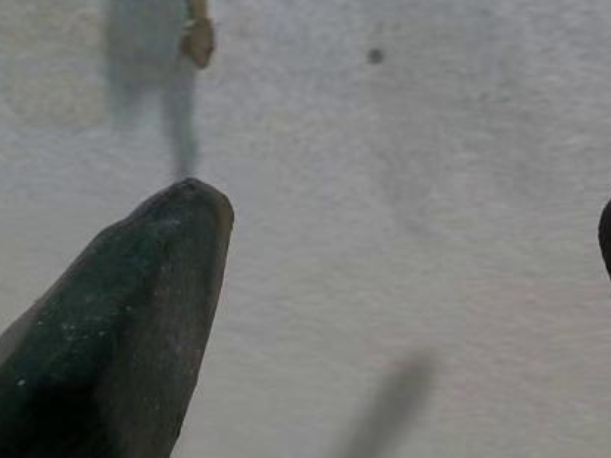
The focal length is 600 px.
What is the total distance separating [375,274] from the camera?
185mm

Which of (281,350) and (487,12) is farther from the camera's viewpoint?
(281,350)

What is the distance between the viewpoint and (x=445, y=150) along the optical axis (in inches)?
5.83

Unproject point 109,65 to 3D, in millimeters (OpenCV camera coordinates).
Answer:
(-55, -47, 173)

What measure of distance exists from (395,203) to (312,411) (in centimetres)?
11.3

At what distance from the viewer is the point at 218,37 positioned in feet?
0.503

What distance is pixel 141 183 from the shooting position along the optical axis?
0.648ft

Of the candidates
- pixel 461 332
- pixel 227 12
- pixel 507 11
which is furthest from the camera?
pixel 461 332

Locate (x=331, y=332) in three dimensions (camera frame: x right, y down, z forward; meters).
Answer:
(0.009, 0.035, 0.211)

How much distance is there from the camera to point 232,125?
16.9 centimetres

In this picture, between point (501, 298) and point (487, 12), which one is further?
point (501, 298)

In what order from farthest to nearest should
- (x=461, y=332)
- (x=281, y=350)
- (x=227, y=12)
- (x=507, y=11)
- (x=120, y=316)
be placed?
(x=281, y=350) → (x=461, y=332) → (x=227, y=12) → (x=507, y=11) → (x=120, y=316)

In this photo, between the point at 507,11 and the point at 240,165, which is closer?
the point at 507,11

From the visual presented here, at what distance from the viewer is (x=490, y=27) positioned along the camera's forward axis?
12.5 cm

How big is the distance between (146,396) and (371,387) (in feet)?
0.520

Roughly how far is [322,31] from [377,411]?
0.146 meters

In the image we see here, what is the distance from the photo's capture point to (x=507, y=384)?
193mm

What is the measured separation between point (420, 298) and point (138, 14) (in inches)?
4.50

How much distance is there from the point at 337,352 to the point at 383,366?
17 millimetres

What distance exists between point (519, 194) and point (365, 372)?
3.83 inches

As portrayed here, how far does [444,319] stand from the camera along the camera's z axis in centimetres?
18.6

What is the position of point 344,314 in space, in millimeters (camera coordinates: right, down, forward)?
(14, 28, 203)

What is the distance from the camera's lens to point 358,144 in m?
0.157
